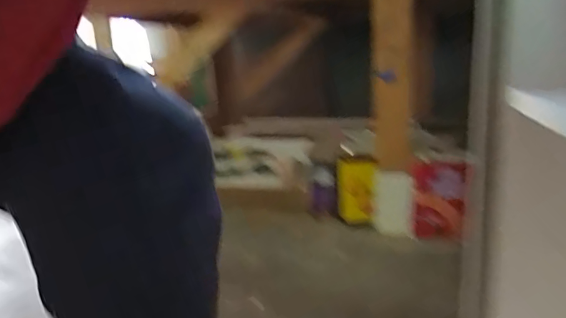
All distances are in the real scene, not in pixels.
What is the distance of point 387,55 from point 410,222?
0.491 m

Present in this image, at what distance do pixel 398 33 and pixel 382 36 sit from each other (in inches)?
1.90

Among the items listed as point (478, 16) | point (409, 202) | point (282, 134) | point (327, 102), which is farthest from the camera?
point (327, 102)

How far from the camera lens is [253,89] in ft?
7.710

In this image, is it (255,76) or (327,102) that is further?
(255,76)

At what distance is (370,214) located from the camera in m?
1.271

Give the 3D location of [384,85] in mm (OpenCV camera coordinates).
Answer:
(310, -224, 1287)

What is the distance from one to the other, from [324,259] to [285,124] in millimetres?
570

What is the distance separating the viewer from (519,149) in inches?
15.92

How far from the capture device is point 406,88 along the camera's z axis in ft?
3.941

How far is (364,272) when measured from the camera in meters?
1.108

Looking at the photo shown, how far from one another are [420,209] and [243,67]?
141.6cm

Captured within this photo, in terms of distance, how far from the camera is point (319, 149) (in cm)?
137.6

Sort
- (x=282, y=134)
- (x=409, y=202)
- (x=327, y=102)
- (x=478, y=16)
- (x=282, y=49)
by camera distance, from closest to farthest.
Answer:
(x=478, y=16) < (x=409, y=202) < (x=282, y=134) < (x=327, y=102) < (x=282, y=49)

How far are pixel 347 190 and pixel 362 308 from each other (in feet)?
1.390

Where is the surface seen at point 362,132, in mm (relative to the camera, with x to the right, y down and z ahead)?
(296, -99, 1576)

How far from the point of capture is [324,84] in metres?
1.930

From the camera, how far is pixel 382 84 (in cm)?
131.2

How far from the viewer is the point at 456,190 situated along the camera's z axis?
1.145m

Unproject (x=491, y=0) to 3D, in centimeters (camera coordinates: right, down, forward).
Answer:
(21.2, -16.2, 42.9)

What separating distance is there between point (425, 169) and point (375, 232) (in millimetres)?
233

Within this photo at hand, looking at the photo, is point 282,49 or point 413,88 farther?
point 282,49

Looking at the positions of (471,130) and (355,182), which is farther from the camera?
(355,182)
